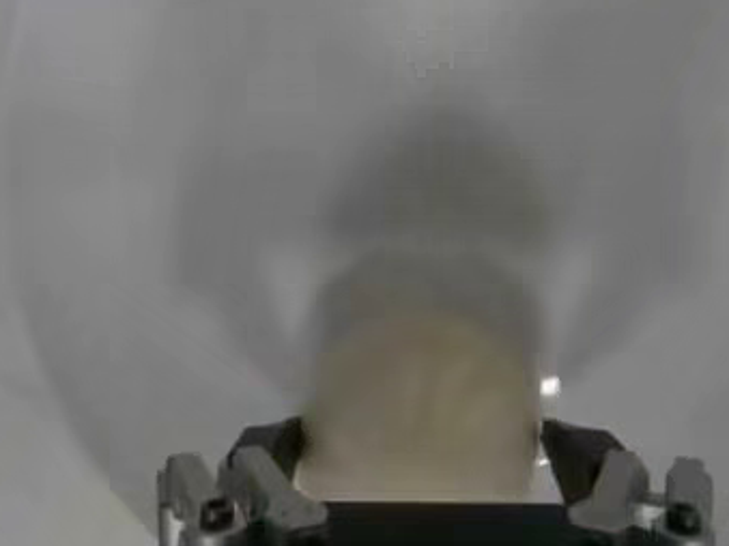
<question>Please report the distance between the lens and the bun at (418, 388). Report lengths in millimetres.</question>
<answer>234</answer>
<question>Looking at this photo, what's the depth of the point at (276, 80) (millimetres)?</question>
<answer>242</answer>
<question>Measure how far the point at (577, 317) and the bun at (418, 388) are from each other. Report lengths in millimetres.</question>
<answer>63</answer>
<question>What distance separates the point at (218, 252) from the camera (millimetres)?</question>
<answer>247</answer>
